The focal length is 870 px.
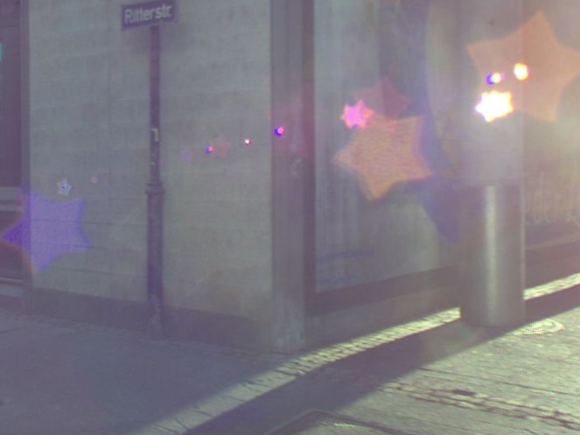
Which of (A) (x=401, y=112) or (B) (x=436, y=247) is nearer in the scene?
(A) (x=401, y=112)

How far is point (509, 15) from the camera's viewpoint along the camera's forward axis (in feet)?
24.2

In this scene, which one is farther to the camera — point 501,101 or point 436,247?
point 436,247

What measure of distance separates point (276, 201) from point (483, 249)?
334 centimetres

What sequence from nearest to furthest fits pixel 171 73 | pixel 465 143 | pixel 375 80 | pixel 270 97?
pixel 270 97
pixel 171 73
pixel 375 80
pixel 465 143

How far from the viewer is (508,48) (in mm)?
7378

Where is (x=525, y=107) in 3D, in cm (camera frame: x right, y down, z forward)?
(185, -88, 752)

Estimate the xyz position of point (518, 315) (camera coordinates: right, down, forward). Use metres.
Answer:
(1.78, 0.75, 7.58)

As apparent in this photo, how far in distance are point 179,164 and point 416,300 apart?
2410 millimetres

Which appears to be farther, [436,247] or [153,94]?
[436,247]

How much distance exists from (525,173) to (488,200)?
0.37 meters

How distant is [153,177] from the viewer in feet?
22.4

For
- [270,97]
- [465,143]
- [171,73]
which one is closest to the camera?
[270,97]

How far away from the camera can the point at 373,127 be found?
7.10 metres

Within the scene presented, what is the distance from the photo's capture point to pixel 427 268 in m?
7.93

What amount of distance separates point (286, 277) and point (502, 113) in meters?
2.42

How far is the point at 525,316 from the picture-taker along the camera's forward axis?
24.9 feet

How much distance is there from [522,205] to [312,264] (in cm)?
205

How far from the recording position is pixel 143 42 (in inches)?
266

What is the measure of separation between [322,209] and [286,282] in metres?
0.62

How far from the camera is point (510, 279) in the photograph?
753cm

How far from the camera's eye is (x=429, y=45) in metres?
7.90

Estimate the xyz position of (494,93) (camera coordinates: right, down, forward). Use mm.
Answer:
(1606, -982, 7426)
